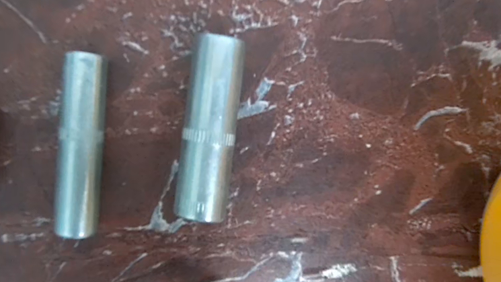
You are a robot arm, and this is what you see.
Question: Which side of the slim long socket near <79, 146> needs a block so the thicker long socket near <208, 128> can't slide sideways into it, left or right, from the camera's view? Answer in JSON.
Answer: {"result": "right"}

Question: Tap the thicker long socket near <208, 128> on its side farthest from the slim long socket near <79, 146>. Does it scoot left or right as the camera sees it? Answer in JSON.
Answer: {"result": "left"}

